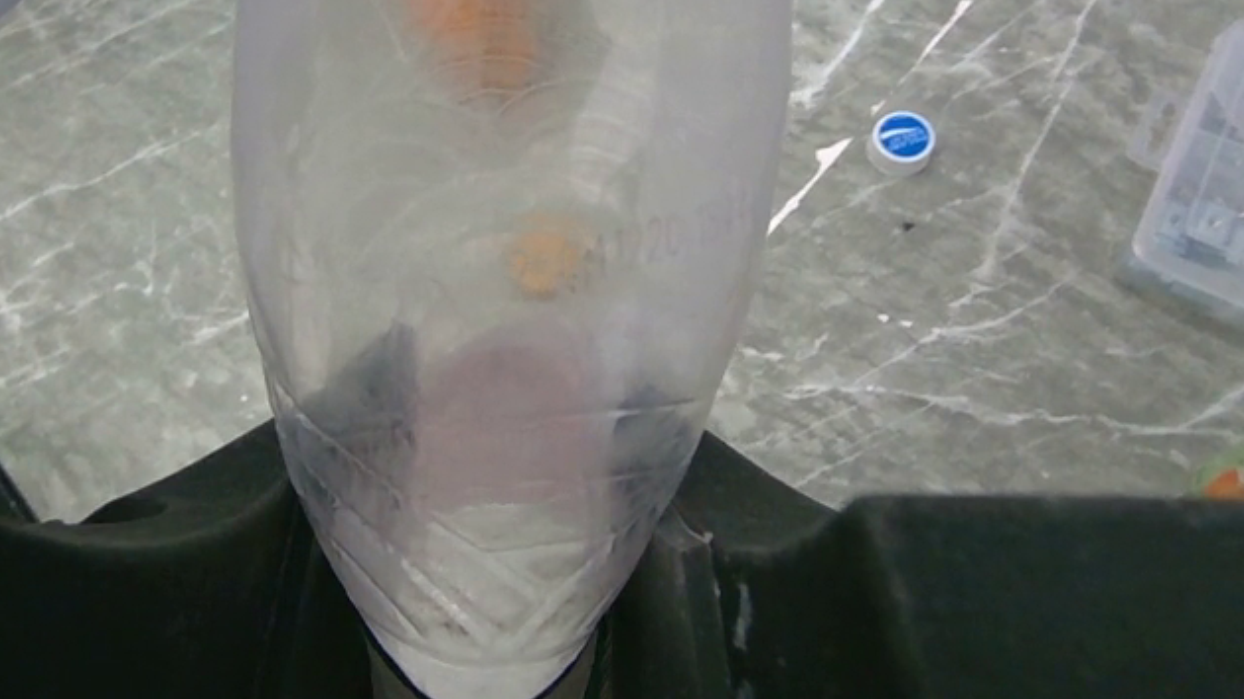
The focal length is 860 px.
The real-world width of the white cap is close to 0.032 m.
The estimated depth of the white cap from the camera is 0.432 m.
